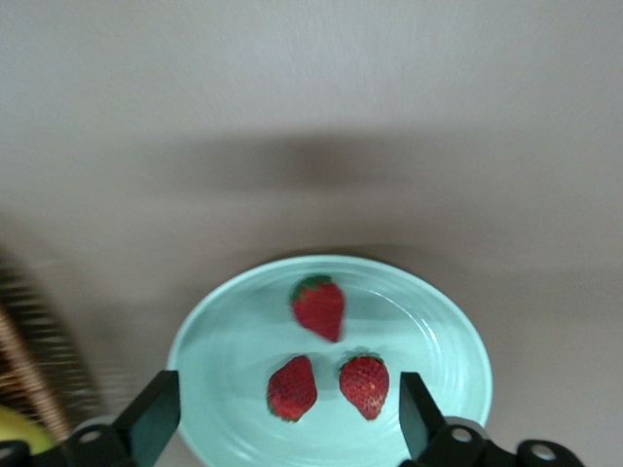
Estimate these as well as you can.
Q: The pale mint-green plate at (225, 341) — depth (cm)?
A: 24.1cm
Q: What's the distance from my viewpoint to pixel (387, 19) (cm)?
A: 18.1cm
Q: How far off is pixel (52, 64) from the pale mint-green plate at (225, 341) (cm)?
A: 18.1cm
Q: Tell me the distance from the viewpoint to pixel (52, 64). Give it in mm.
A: 193mm
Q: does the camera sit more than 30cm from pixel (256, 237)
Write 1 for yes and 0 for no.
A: 0
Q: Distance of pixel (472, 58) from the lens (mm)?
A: 185mm
